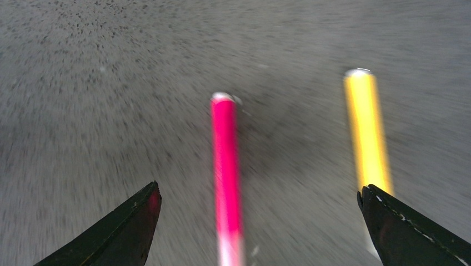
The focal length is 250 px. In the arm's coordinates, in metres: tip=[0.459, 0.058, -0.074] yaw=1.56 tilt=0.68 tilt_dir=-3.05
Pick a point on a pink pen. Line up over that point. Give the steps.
Pink pen: pixel (223, 103)
Where the gripper would land: (255, 175)
Error right in the image ≈ -0.023 m
Error up in the image ≈ 0.057 m
Image right, in the arm's axes = (cos(yaw), sin(yaw)) = (cos(1.56), sin(1.56)) = (0.011, 1.000)
Image up, in the arm's axes = (-sin(yaw), cos(yaw)) = (-1.000, 0.011)
Move = error right · image right + error up · image up = -0.023 · (0.011, 1.000) + 0.057 · (-1.000, 0.011) = (-0.057, -0.022) m
Goal = tip + move = (0.459, 0.058) + (-0.057, -0.022) = (0.402, 0.036) m
Length of the move = √((-0.057)² + (-0.022)²) = 0.061 m
Lined up before moving (within 0.02 m)? 0.061 ≥ 0.02, so no
